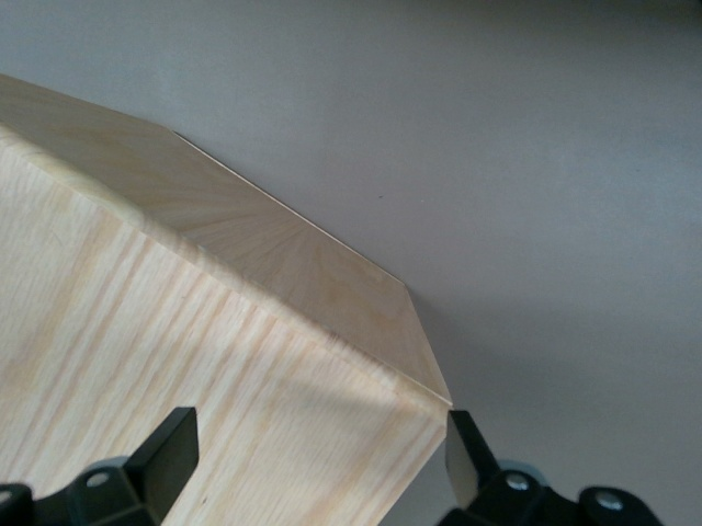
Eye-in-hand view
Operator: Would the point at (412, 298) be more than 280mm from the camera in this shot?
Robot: yes
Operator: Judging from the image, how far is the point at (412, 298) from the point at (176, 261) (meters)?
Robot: 0.295m
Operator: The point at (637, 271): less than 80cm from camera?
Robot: yes
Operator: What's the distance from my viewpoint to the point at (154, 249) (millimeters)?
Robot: 178mm
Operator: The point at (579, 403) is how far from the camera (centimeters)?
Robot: 46.1cm
